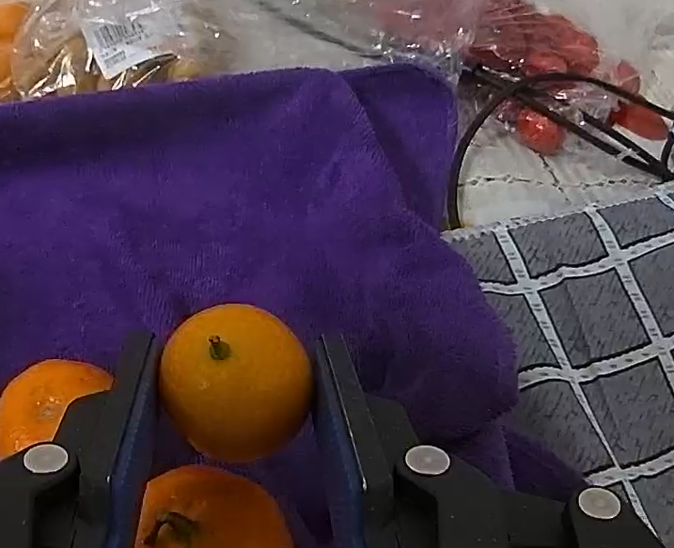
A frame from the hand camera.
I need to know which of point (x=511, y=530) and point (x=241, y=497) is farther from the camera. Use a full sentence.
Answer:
Measured from the camera, the farther of point (x=511, y=530) and point (x=241, y=497) is point (x=241, y=497).
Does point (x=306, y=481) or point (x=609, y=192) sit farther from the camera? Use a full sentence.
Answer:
Of point (x=306, y=481) and point (x=609, y=192), the more remote from the camera is point (x=609, y=192).
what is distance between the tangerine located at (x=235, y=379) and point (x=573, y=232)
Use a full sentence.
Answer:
The tangerine located at (x=235, y=379) and point (x=573, y=232) are 165 mm apart.
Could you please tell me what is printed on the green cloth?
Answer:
The cloth is actually purple, and it looks plain with no visible print.
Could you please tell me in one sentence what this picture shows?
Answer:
A black gripper holds an orange citrus fruit between its jaws above a purple cloth, with more fruit and plastic bags around it.
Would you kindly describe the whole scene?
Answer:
In the foreground, a gripper's two dark jaws are around a round orange fruit, with two more orange fruits nearby. A purple cloth lies beneath them, beside a grey fabric with a white checked pattern. At the back are clear plastic bags, some holding red items, and a dark cable curving across a pale surface.
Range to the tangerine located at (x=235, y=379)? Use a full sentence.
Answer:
Measured from the camera, the tangerine located at (x=235, y=379) is 101 mm away.
